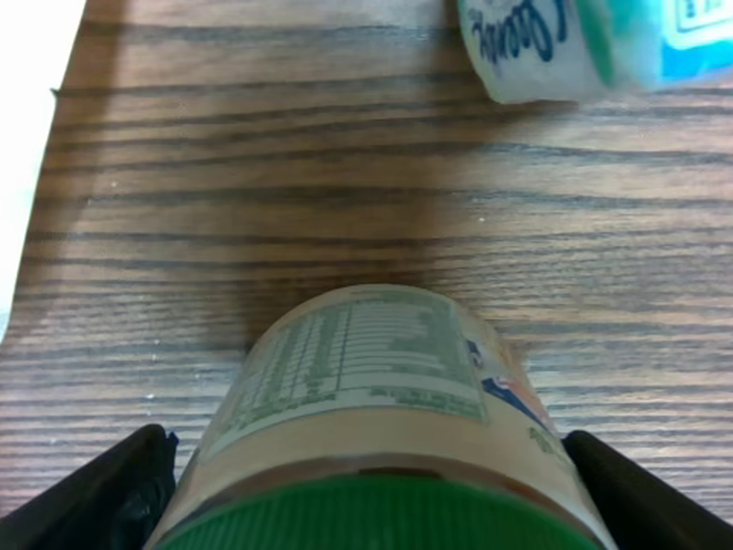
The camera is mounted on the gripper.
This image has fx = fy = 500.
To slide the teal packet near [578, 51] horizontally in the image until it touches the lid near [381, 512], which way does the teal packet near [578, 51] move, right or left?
left

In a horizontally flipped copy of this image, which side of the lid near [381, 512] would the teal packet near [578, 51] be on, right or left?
left

